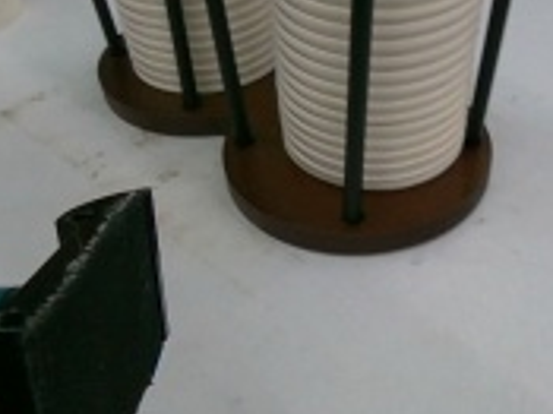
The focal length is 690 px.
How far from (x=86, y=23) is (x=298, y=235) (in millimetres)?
219

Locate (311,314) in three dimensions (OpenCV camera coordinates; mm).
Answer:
(12, 36, 226)

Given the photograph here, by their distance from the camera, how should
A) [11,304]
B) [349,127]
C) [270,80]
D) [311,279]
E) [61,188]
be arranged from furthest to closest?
[270,80] > [61,188] > [311,279] > [349,127] > [11,304]

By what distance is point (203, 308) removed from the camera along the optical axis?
0.764 feet

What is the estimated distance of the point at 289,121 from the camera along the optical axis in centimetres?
25.9

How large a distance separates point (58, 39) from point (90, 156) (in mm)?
114

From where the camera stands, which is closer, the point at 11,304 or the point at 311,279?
the point at 11,304

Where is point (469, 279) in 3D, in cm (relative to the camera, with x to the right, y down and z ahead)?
(6.7, 2.5, 23.1)

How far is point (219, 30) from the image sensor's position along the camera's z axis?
25.0 centimetres

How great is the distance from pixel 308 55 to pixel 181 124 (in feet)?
0.308

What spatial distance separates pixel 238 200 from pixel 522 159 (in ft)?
0.385

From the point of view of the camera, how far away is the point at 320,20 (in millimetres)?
215

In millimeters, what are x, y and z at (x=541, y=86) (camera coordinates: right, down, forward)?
(125, -56, 317)

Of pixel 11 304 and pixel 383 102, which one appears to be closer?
pixel 11 304

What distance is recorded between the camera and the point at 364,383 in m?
0.203

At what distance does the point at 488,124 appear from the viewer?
298 mm

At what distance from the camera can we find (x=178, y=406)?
204mm

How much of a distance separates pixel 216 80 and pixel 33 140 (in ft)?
0.280

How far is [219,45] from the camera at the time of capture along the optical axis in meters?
0.254

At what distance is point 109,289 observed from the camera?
0.091 m

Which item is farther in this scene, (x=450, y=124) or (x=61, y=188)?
(x=61, y=188)

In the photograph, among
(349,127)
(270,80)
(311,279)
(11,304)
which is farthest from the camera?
(270,80)

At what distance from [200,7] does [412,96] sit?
10.5 cm
